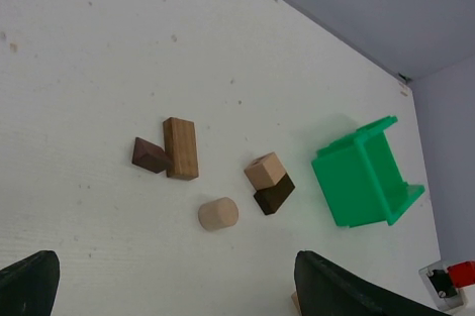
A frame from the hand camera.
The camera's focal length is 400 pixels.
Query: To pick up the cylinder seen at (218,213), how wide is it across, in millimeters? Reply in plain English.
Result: Edge to edge, the cylinder seen at (218,213) spans 41 millimetres.
